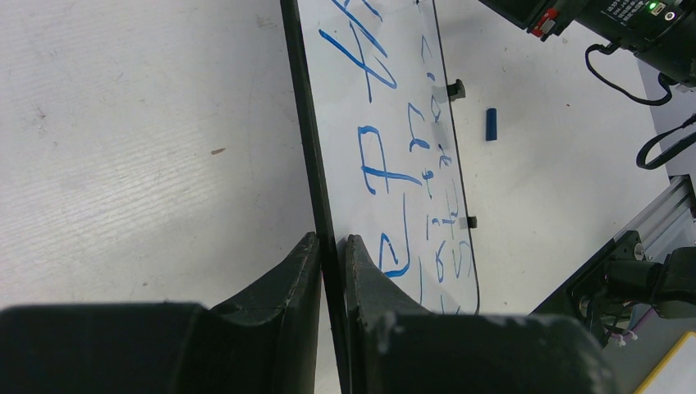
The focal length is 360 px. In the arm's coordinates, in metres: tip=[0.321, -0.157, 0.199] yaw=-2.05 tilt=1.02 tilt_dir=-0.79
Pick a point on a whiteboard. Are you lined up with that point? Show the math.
Whiteboard: pixel (385, 139)
Going straight down, the gripper lands at: (248, 231)
Offset right in the picture ≈ 0.046 m
Offset up in the picture ≈ 0.055 m
Picture right, in the arm's axes = (cos(yaw), sin(yaw)) = (cos(-2.05), sin(-2.05)) = (-0.461, -0.887)
Picture up, in the arm's axes = (-sin(yaw), cos(yaw)) = (0.887, -0.461)
Move = offset right · picture right + offset up · picture up = 0.046 · (-0.461, -0.887) + 0.055 · (0.887, -0.461) = (0.028, -0.066) m
Target = tip + move = (0.321, -0.157) + (0.028, -0.066) = (0.349, -0.223) m
Length of the move = √(0.028² + (-0.066)²) = 0.072 m
Lined up (within 0.02 m)? 0.072 ≥ 0.02, so no
